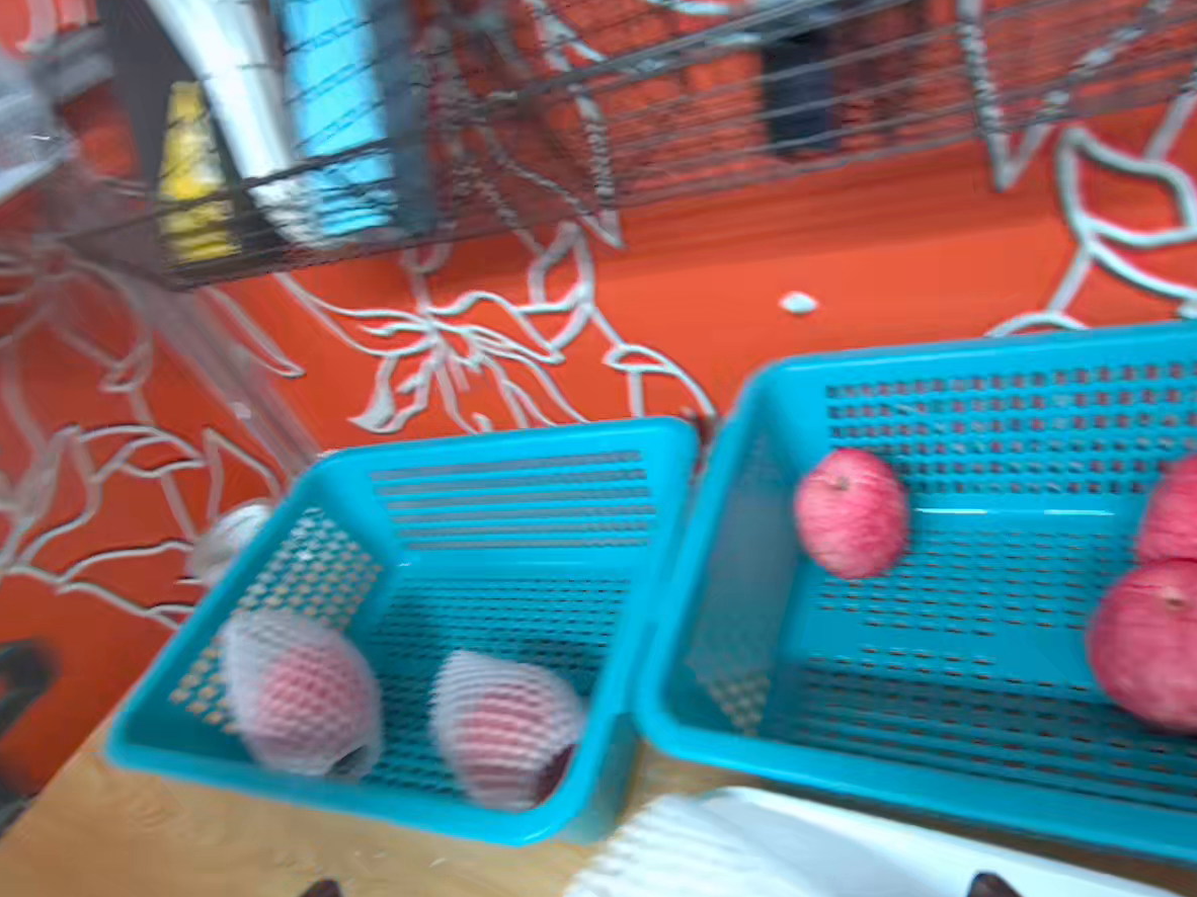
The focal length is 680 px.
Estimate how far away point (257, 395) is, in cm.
75.8
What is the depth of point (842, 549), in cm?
41.6
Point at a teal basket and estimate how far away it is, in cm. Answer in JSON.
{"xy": [912, 686], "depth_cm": 38.6}
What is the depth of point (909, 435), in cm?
43.8
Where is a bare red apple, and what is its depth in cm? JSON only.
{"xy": [852, 501], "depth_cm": 41.1}
